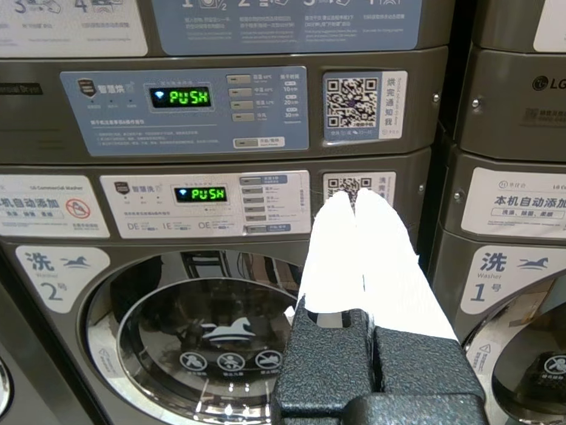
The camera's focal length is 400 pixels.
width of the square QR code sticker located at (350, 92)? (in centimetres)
6.5 cm
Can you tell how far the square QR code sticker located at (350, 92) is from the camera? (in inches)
18.7 in
